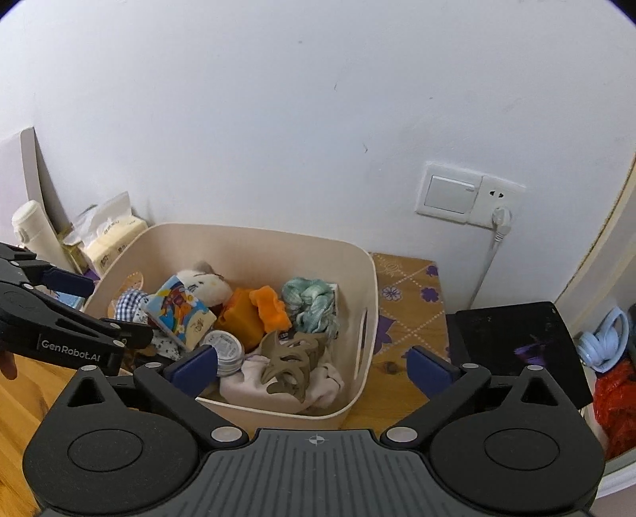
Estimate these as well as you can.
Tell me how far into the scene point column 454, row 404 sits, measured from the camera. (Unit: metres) Looks like 0.069 m.
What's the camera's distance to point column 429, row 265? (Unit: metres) Point column 429, row 265 sits about 0.471 m away.
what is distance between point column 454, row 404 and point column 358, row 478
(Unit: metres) They're about 0.037 m apart.
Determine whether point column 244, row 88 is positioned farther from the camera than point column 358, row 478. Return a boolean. True
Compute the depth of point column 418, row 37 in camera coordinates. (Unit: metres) 0.247 m.
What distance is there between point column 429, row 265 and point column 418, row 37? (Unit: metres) Just about 0.345 m.
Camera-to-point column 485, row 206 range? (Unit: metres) Roughly 0.384 m.
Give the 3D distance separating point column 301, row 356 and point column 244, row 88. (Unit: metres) Best guess: 0.332 m.
